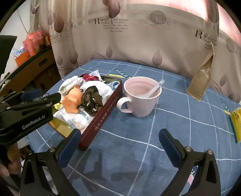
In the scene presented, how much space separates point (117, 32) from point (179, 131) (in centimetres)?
50.8

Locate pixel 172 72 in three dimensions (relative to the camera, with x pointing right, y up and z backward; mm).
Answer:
(281, 158, -425)

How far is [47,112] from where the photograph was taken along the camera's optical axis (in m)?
0.083

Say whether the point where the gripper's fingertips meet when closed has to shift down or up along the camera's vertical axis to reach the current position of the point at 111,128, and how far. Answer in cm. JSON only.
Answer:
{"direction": "down", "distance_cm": 3.0}

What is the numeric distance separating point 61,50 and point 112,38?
40.2 cm

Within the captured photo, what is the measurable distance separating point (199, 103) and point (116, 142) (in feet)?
1.160

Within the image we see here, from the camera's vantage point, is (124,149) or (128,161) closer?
(128,161)

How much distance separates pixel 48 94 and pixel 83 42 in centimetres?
40.3

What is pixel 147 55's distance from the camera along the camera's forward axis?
1.375ft

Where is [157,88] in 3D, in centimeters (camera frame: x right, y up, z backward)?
(9.6, 3.4, -22.2)

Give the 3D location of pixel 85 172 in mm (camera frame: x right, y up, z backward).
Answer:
(-74, -152, -148)

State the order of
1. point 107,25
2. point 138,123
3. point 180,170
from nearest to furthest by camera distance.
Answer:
1. point 180,170
2. point 138,123
3. point 107,25

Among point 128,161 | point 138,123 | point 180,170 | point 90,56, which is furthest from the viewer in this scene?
point 90,56

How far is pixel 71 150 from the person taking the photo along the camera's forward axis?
0.073 m

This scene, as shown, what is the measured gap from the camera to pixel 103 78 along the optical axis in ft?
1.052

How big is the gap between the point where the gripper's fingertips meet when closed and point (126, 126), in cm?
10.7

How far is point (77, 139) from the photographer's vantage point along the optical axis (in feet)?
0.293

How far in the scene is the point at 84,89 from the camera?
0.794 feet

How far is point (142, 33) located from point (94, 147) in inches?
19.42

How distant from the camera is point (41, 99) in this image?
0.094m

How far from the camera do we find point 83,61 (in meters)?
0.599

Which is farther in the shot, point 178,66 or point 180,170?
point 178,66

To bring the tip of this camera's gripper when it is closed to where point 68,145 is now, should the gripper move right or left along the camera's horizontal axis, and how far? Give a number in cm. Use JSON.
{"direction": "left", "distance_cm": 4.9}

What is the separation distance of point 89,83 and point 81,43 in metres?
0.457

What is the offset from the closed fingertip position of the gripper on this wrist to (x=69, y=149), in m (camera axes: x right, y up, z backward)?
(-0.049, -0.009, 0.059)

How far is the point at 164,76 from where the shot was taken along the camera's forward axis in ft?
1.314

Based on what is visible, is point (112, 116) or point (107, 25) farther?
point (107, 25)
